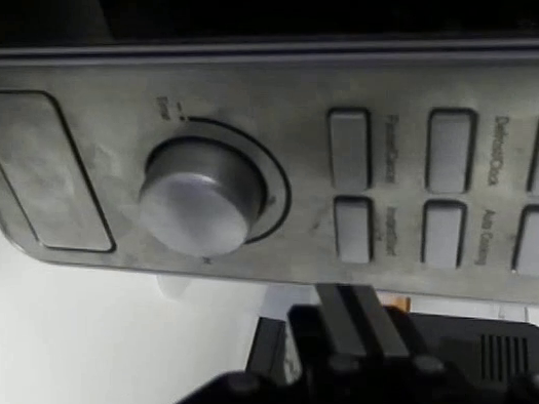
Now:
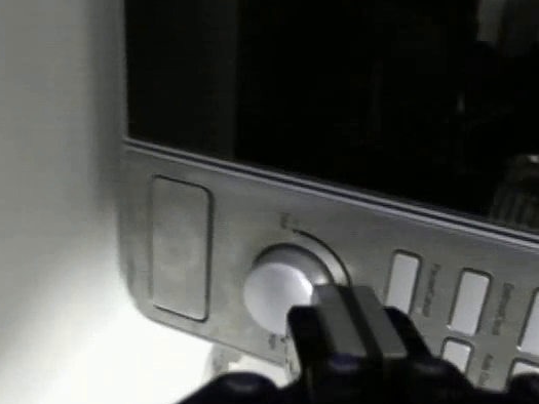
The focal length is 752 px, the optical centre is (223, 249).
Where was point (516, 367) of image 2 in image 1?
[529, 219]
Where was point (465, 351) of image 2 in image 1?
[455, 215]
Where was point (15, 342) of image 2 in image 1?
out of view
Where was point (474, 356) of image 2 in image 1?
[469, 216]
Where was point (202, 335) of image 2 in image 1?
[118, 266]
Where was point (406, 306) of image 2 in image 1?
[364, 177]
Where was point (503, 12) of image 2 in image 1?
out of view
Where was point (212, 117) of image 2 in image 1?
out of view
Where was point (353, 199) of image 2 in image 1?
[249, 55]
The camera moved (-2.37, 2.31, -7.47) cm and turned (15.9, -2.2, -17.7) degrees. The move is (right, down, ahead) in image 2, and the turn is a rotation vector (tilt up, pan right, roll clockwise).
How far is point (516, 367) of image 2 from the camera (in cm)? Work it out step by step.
Same point in image 1: (529, 219)
Lens distortion: small
Without the rotation = (529, 219) rotated by (-15.9, 2.2, 17.7) degrees = (539, 536)
Parallax in y = 536 − 367 = 169 px
Pixels from centre = 536 − 249 = 287 px
Depth = (focal length × move down − pixels from centre × move ahead) ÷ parallax = (752 × 2.31 − 287 × (-7.47)) ÷ 169 = (1737.12 − (-2143.89)) ÷ 169 = 3881.01 ÷ 169 = 23.0 cm
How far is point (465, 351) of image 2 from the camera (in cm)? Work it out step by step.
Same point in image 1: (455, 215)
Lens distortion: small
Without the rotation = (455, 215) rotated by (-15.9, 2.2, 17.7) degrees = (463, 507)
Parallax in y = 507 − 351 = 156 px
Pixels from centre = 507 − 249 = 258 px
Depth = (focal length × move down − pixels from centre × move ahead) ÷ parallax = (752 × 2.31 − 258 × (-7.47)) ÷ 156 = (1737.12 − (-1927.26)) ÷ 156 = 3664.38 ÷ 156 = 23.5 cm
